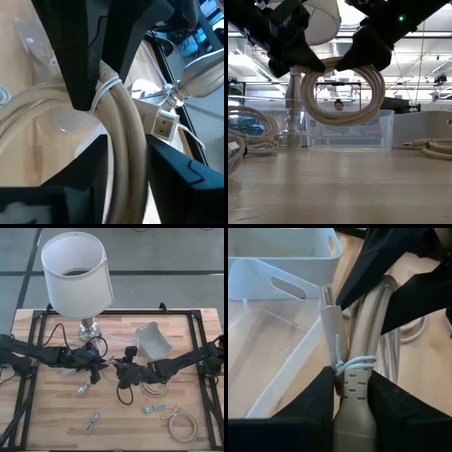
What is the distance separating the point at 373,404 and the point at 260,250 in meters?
0.396

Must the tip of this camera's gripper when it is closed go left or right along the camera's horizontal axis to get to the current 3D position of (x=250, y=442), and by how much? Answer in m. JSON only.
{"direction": "left", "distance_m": 0.022}

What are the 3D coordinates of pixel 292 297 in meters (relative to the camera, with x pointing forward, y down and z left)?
(0.333, -0.071, 0.078)

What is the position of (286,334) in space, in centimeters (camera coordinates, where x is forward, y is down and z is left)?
(29.5, -0.8, 7.9)

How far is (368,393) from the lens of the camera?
0.295 feet

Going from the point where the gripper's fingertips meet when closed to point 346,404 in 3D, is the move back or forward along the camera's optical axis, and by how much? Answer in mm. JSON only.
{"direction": "back", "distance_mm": 23}

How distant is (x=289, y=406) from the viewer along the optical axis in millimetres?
65

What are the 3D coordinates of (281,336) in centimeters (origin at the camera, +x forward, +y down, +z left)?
(29.1, -0.5, 8.5)

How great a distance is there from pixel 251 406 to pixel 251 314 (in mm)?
142

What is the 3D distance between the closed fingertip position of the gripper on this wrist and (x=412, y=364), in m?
0.224

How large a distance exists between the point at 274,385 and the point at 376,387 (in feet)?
0.629

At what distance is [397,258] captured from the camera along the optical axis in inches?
4.17

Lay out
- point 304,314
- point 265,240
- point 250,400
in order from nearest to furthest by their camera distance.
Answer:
point 250,400 → point 304,314 → point 265,240

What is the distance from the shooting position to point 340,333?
100 millimetres

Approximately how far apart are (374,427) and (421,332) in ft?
1.001

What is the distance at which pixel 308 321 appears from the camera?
31.6 cm

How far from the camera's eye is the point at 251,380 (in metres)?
0.246

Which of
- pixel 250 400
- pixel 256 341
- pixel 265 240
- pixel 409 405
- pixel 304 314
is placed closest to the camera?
pixel 409 405

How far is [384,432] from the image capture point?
7.4cm

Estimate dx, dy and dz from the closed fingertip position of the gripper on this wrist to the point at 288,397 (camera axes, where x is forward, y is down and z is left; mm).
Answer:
(134, 50, 68)

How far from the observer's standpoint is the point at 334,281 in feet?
1.281

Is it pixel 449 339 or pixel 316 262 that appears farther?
pixel 449 339

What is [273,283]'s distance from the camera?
288 mm

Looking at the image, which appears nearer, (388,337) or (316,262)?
(388,337)

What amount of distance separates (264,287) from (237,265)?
1.87 inches

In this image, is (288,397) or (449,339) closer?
(288,397)

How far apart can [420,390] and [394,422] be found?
24.2 centimetres
